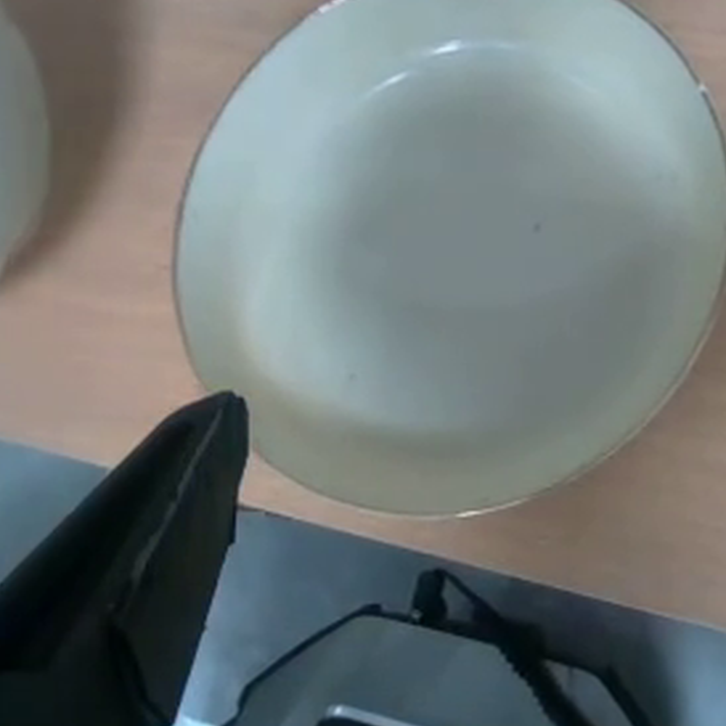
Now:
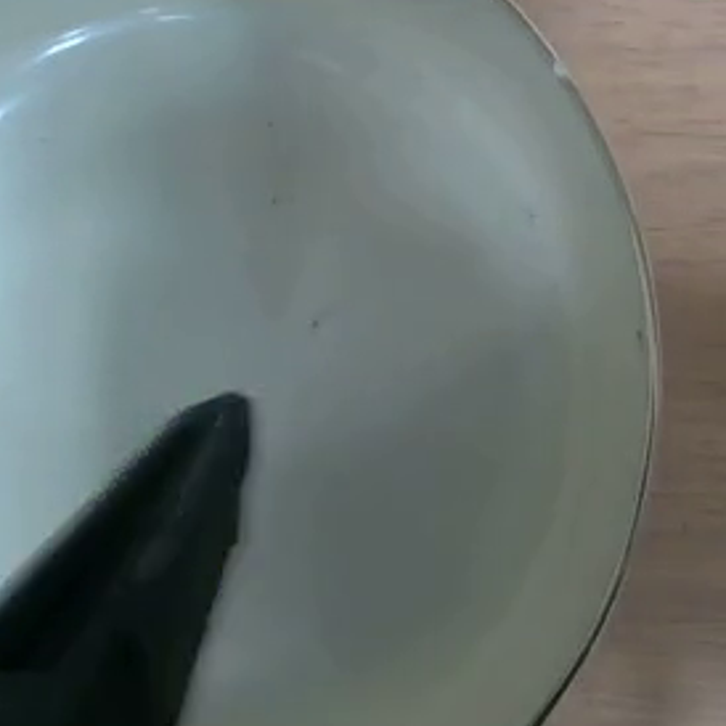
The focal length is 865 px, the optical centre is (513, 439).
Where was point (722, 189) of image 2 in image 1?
out of view
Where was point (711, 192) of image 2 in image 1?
out of view
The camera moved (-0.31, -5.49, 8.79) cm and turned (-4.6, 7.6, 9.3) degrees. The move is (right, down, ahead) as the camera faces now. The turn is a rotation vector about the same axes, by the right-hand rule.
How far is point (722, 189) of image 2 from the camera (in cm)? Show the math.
Same point in image 1: out of view, so can't triangulate
Estimated depth ≈ 12.9 cm
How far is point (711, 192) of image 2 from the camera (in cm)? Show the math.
Same point in image 1: out of view, so can't triangulate
Estimated depth ≈ 12.9 cm
